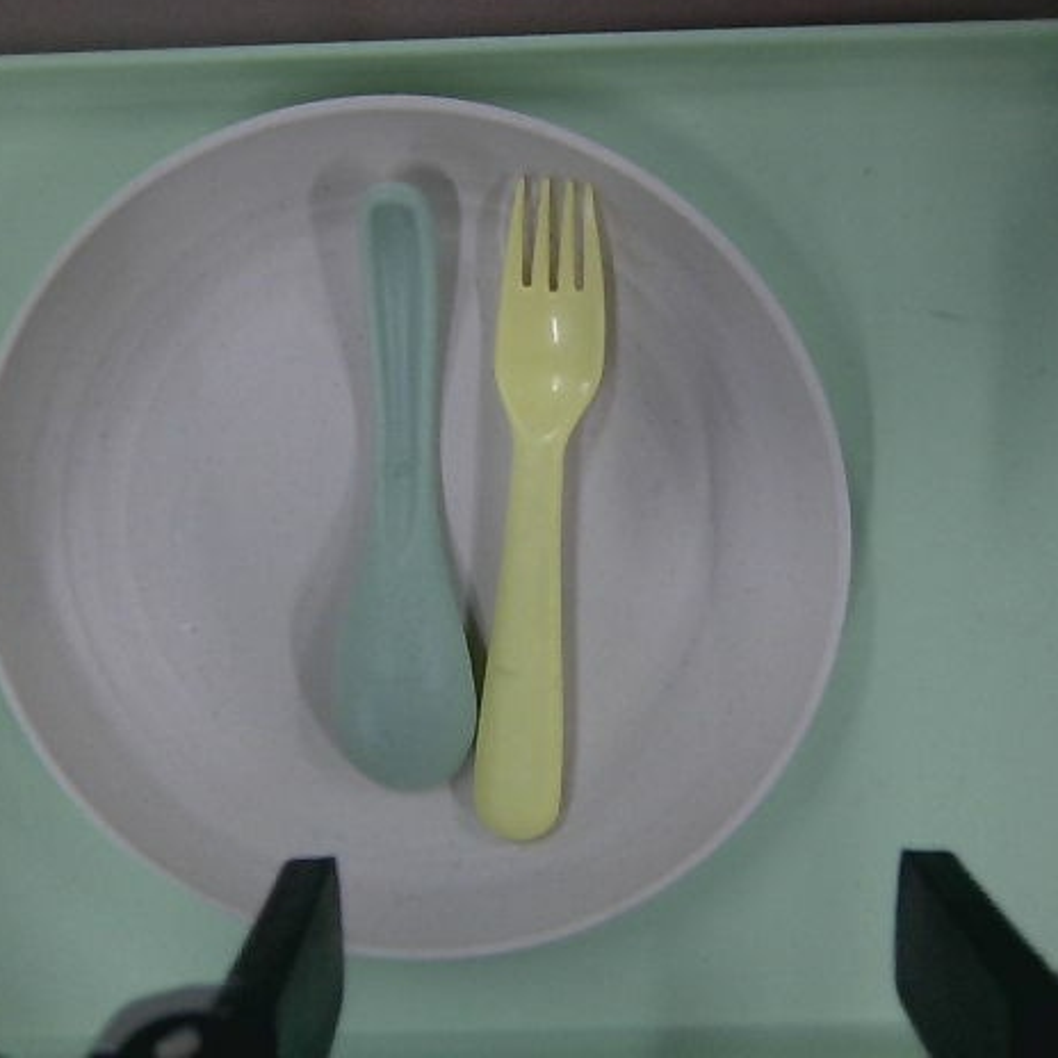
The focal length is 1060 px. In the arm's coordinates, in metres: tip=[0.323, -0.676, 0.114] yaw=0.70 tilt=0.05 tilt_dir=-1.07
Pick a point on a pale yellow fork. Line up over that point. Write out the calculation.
Pale yellow fork: pixel (548, 322)
Going straight down, the gripper lands at: (587, 666)
Error right in the picture ≈ -0.008 m
Error up in the picture ≈ 0.087 m
Picture right, in the arm's axes = (cos(yaw), sin(yaw)) = (cos(0.70), sin(0.70)) = (0.765, 0.644)
Picture up, in the arm's axes = (-sin(yaw), cos(yaw)) = (-0.644, 0.765)
Move = error right × picture right + error up × picture up = -0.008 × (0.765, 0.644) + 0.087 × (-0.644, 0.765) = (-0.062, 0.061) m
New position = tip + move = (0.323, -0.676) + (-0.062, 0.061) = (0.261, -0.615) m
Distance to move = √((-0.062)² + 0.061²) = 0.087 m
Lined up before moving (within 0.02 m)? 0.087 ≥ 0.02, so no
